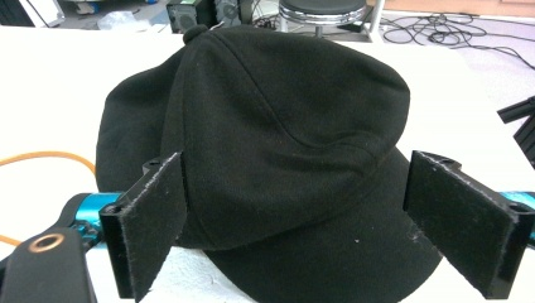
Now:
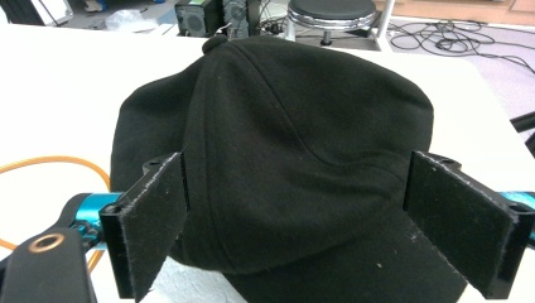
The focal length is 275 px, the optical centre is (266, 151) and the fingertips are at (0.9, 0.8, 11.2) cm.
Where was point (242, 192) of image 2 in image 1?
[219, 171]
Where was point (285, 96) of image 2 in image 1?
[264, 82]
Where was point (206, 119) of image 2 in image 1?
[184, 104]
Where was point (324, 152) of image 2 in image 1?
[303, 134]
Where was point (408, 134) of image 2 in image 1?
[383, 115]
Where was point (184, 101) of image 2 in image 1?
[165, 90]
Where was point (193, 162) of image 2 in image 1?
[171, 144]
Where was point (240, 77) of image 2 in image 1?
[218, 64]
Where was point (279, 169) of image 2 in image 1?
[258, 151]
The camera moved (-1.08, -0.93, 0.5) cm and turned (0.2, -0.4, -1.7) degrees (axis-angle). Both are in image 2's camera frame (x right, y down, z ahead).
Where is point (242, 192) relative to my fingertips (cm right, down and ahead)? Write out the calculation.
Match in image 1: (219, 171)
Lens distortion: small
With the camera's turn undone = (219, 171) rotated by (-0.2, 0.4, 1.7) degrees = (220, 171)
Shift in x = 220 - 242 = -22 px
Pixels from centre = 220 - 266 = -46 px
Depth = (focal length * move right - pixels from centre * move ahead) / shift = (275 * (-1.08) - (-46) * 0.5) / (-22) = (-297 - (-23)) / (-22) = -274 / (-22) = 12.5 cm
Right of the camera = (x - centre x) * depth / focal length = (242 - 266) * 12.5 / 275 = -1.1 cm
Down from the camera = (y - centre y) * depth / focal length = (192 - 151) * 12.5 / 275 = 1.9 cm
Offset = (right, down, depth) - fingertips = (-1.1, 1.9, 12.5) - (0.9, 0.8, 11.2) = (-2.0, 1.1, 1.3) cm
Would the fingertips close on that exact spot? maybe
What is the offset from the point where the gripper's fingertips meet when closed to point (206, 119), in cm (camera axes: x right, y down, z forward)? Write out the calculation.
Match in image 1: (184, 104)
Lens distortion: small
With the camera's turn undone = (184, 104) rotated by (-0.2, 0.4, 1.7) degrees = (188, 103)
Shift in x = 188 - 206 = -18 px
Pixels from centre = 188 - 266 = -78 px
Depth = (focal length * move right - pixels from centre * move ahead) / shift = (275 * (-1.08) - (-78) * 0.5) / (-18) = (-297 - (-39)) / (-18) = -258 / (-18) = 14.3 cm
Right of the camera = (x - centre x) * depth / focal length = (206 - 266) * 14.3 / 275 = -3.1 cm
Down from the camera = (y - centre y) * depth / focal length = (119 - 151) * 14.3 / 275 = -1.7 cm
Offset = (right, down, depth) - fingertips = (-3.1, -1.7, 14.3) - (0.9, 0.8, 11.2) = (-4.0, -2.5, 3.1) cm
Would the fingertips close on that exact spot? no
